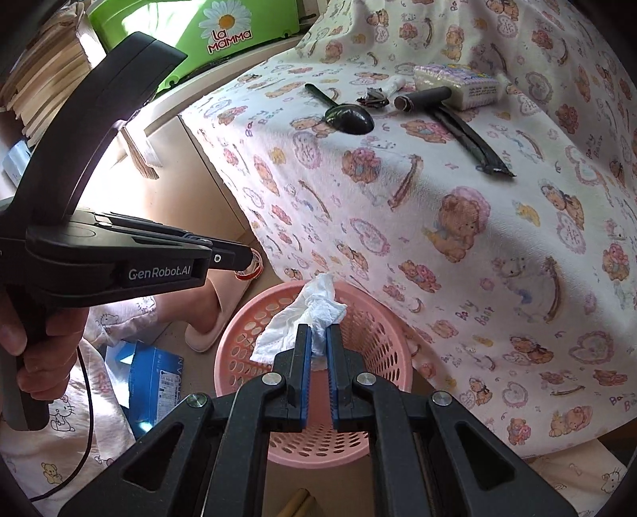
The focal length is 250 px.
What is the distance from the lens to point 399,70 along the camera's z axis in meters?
0.199

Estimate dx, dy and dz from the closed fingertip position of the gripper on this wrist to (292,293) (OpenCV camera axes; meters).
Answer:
(-0.037, -0.002, 0.202)

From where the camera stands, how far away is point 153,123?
0.276m

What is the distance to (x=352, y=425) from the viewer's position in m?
0.063

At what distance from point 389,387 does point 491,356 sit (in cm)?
15.4

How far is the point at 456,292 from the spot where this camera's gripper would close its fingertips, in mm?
89

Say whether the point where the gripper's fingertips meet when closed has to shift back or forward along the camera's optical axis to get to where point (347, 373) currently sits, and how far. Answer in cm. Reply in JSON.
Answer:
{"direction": "back", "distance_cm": 4.8}

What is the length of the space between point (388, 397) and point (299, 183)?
158 mm

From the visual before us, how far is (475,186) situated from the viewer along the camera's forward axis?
0.097 metres

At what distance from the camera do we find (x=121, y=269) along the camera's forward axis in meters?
0.060

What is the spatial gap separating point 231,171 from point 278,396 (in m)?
0.261

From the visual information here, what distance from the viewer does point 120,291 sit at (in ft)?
0.199

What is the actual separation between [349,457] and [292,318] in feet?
0.612

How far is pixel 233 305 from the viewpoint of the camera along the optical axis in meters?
0.540

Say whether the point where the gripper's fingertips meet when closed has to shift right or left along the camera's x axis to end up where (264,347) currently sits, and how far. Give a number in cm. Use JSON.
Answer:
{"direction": "left", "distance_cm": 3.8}

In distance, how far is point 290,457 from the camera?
0.218 metres

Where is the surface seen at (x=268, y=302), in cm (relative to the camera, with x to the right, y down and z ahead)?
(-6.9, 4.7, 33.0)

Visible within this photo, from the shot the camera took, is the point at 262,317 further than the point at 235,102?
Yes

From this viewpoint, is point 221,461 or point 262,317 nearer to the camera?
point 221,461

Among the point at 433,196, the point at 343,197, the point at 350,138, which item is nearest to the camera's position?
the point at 433,196

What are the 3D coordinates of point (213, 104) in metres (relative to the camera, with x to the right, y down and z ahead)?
(-0.116, -0.182, 0.209)

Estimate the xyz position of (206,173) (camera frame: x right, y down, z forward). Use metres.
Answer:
(-0.216, -0.184, 0.415)

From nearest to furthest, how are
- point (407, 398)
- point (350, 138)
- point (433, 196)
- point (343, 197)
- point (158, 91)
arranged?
point (407, 398) < point (433, 196) < point (350, 138) < point (343, 197) < point (158, 91)

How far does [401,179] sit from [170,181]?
41.4 centimetres

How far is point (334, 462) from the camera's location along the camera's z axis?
0.205 m

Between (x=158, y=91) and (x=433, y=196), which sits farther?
(x=158, y=91)
